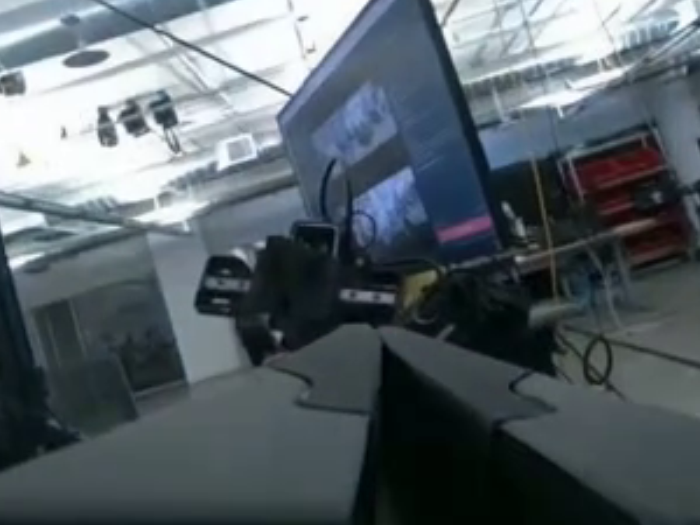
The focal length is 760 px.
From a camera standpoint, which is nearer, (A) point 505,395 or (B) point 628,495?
(B) point 628,495

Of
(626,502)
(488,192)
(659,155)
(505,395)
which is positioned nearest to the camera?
(626,502)

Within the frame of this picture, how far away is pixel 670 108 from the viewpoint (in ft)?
16.96

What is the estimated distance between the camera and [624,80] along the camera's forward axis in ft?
16.85

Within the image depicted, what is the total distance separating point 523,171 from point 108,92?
284.0 centimetres

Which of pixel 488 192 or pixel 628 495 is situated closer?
pixel 628 495

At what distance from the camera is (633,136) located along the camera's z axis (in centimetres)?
520.9

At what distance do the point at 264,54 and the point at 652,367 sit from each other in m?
3.11

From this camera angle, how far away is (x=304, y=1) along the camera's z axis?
463.2 cm

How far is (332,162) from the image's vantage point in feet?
4.71

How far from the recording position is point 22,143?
4783mm

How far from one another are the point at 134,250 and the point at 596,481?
5.03 meters

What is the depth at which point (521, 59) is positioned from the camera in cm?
507.0

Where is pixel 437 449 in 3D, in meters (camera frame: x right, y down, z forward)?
(0.009, 0.019, 0.078)

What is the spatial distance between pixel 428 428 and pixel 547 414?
16 mm

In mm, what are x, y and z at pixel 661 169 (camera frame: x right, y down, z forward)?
(2089, -634, 5217)

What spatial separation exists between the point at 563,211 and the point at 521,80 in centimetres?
92.3

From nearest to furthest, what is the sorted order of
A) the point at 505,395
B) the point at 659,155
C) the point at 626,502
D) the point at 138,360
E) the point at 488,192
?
the point at 626,502, the point at 505,395, the point at 488,192, the point at 138,360, the point at 659,155

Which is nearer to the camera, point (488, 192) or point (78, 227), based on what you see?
point (488, 192)

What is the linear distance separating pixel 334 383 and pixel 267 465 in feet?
0.09

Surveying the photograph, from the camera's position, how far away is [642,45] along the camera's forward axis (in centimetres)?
502.7

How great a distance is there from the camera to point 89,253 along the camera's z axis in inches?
189.50

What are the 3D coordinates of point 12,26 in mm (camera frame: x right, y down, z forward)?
(-1802, -1258, 3884)
